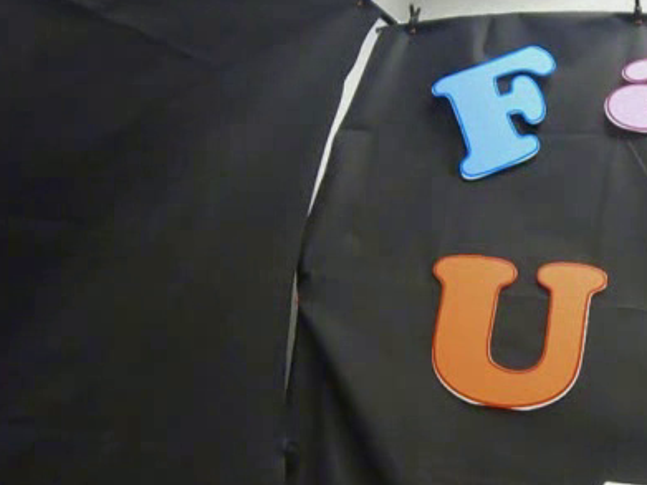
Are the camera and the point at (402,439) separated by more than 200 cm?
no
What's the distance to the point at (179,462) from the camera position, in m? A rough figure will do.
about 0.82 m
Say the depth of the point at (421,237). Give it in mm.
about 979 mm
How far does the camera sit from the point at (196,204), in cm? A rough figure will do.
about 93 cm
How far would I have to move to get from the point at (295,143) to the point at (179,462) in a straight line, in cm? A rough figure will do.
about 68 cm
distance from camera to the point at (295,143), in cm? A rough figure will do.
about 106 cm
